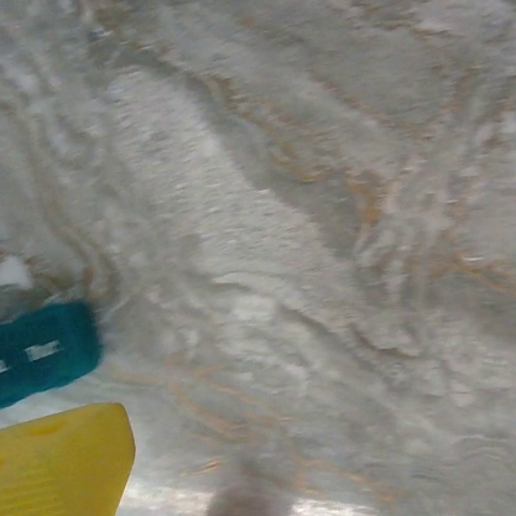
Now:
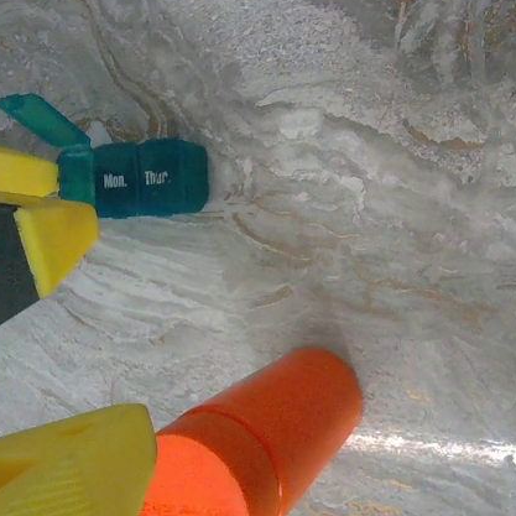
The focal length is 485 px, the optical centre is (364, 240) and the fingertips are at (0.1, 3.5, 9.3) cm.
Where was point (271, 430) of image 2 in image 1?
out of view
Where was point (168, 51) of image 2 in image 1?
[120, 205]
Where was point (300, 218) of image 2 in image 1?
[241, 396]
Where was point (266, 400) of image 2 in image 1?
out of view
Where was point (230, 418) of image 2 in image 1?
out of view
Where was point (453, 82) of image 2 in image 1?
[398, 300]
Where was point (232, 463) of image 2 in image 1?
out of view
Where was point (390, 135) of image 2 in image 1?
[338, 335]
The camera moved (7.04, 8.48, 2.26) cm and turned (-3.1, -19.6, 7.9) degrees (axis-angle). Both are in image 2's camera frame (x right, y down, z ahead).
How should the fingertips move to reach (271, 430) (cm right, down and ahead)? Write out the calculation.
In image 1: out of view, so can't triangulate
Depth by eye ≈ 16.8 cm
Right of the camera = (x − centre x) × depth / focal length = (271 − 364) × 16.8 / 485 = -3.2 cm
Down from the camera = (y − centre y) × depth / focal length = (430 − 240) × 16.8 / 485 = 6.6 cm
Offset = (right, down, depth) − fingertips = (-3.2, 6.6, 16.8) − (0.1, 3.5, 9.3) = (-3.3, 3.1, 7.5) cm
Would closing now pinch that exact spot? no
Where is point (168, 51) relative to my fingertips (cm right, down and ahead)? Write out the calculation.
In image 1: (120, 205)
Lens distortion: small
Without the rotation = (120, 205) rotated by (3.1, 19.6, -7.9) degrees = (299, 203)
Shift in y = 203 − 51 = 152 px
Pixels from centre = 203 − 240 = -37 px
Depth = (focal length × move down − pixels from centre × move ahead) / shift = (485 × 8.48 − (-37) × 2.26) / 152 = (4112.8 − (-83.62)) / 152 = 4196.42 / 152 = 27.6 cm
Right of the camera ≈ -11.2 cm
Down from the camera ≈ -10.9 cm
Offset = (right, down, depth) − fingertips = (-11.2, -10.9, 27.6) − (0.1, 3.5, 9.3) = (-11.3, -14.4, 18.3) cm
Would closing now pinch that exact spot? no
